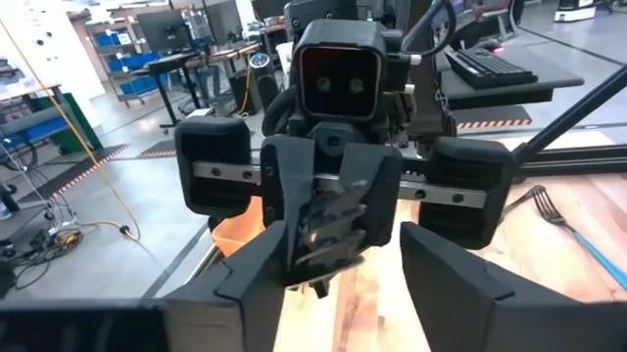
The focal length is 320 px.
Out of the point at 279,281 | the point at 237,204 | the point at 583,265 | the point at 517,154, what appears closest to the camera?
the point at 279,281

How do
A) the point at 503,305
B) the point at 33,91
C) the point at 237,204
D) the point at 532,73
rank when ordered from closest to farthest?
the point at 503,305 → the point at 237,204 → the point at 532,73 → the point at 33,91

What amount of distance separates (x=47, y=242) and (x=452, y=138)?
10.010 feet

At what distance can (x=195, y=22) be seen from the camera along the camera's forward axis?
484.2 centimetres

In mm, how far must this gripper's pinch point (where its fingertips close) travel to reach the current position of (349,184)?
48

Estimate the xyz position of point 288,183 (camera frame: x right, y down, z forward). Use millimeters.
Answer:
(-14, 2, 155)

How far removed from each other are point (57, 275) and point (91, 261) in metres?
0.202

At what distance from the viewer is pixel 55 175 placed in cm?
361.4

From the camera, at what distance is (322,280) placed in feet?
0.406

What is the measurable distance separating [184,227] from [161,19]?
273.7 centimetres

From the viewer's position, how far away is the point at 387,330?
377 millimetres

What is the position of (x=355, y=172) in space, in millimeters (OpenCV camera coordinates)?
(19, -3, 156)

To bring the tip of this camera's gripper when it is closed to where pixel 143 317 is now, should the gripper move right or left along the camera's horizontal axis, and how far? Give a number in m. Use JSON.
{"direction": "left", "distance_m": 0.029}

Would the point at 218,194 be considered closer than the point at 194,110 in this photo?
Yes

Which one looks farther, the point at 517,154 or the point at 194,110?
the point at 194,110

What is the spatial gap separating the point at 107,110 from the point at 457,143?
22.079ft

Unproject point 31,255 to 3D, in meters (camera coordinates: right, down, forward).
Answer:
(-2.031, 0.549, 2.240)

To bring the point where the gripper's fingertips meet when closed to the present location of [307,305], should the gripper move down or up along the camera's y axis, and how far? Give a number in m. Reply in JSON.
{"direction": "down", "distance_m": 0.154}

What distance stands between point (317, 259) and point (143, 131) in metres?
5.244

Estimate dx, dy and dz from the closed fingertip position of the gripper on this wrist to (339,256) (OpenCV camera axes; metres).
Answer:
(-0.001, 0.012, 0.019)

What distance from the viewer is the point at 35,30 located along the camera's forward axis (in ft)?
14.651

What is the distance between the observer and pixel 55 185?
333.4cm

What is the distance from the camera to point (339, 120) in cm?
18.8

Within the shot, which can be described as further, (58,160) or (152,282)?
(58,160)

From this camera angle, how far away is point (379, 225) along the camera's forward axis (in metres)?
0.167

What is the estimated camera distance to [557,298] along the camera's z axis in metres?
0.059

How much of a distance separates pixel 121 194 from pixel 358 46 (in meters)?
3.353
